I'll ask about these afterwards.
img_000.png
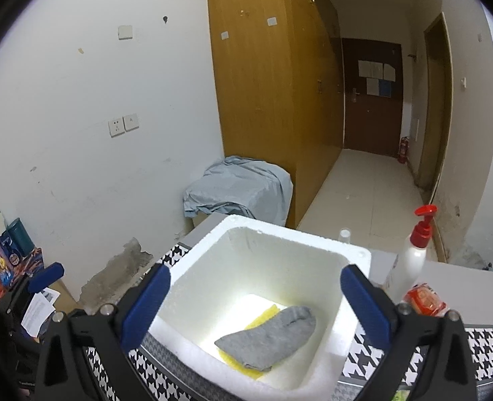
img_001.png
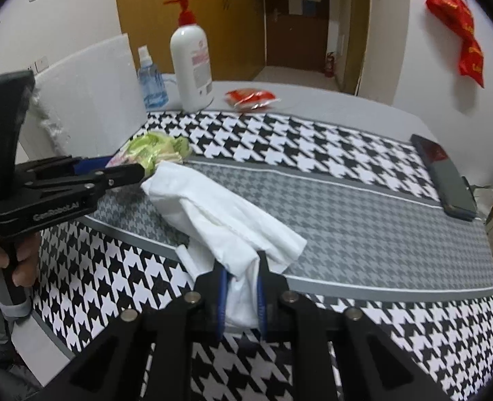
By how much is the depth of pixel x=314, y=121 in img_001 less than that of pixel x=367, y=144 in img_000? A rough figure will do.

2.76 m

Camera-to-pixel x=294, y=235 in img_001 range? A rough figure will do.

0.13 m

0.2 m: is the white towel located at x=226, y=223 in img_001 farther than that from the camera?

no

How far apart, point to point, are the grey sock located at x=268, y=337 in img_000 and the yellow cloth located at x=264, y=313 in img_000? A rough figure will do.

0.05 m

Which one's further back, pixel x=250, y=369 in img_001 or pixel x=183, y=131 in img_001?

pixel x=183, y=131 in img_001

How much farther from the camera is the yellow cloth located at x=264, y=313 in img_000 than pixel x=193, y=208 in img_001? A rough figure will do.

0.15 m

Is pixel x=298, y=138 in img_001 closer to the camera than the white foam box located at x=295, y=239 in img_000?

no

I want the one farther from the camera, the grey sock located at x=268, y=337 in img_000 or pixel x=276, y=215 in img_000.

pixel x=276, y=215 in img_000

